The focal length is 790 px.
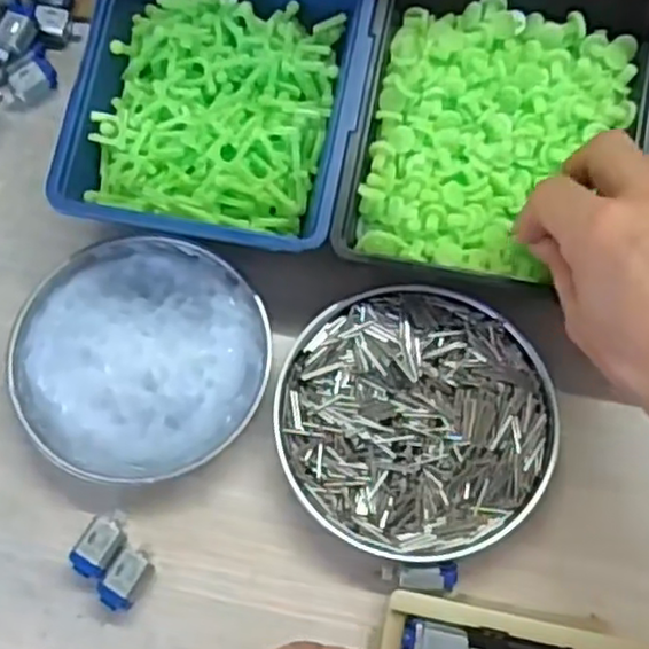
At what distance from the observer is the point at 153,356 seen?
392 millimetres

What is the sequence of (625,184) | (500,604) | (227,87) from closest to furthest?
(625,184) → (500,604) → (227,87)

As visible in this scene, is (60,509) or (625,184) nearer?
(625,184)

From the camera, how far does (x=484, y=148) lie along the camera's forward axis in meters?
0.40

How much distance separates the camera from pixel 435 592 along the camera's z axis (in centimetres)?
36.6

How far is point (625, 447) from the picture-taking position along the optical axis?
0.42m

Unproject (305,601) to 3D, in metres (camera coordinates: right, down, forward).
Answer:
(-0.009, 0.134, 0.376)

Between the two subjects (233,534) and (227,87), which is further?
(227,87)

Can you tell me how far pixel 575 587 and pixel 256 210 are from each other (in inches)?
9.77

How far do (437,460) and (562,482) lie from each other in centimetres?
7.7

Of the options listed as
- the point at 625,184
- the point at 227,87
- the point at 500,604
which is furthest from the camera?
the point at 227,87

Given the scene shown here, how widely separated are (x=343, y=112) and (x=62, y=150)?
0.15 metres

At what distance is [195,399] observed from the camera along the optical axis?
15.52 inches

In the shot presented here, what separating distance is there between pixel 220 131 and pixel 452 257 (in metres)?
0.14

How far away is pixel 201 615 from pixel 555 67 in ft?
1.07

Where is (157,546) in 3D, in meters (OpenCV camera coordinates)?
(-0.082, 0.110, 0.382)

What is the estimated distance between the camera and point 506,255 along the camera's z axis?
39.3 centimetres

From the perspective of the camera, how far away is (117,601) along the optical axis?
1.193 feet

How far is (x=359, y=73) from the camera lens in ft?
1.33

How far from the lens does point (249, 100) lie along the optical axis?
43.0 centimetres

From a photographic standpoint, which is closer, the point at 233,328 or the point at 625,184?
the point at 625,184

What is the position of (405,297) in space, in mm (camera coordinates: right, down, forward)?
(41, -14, 409)

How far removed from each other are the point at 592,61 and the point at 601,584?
260 mm
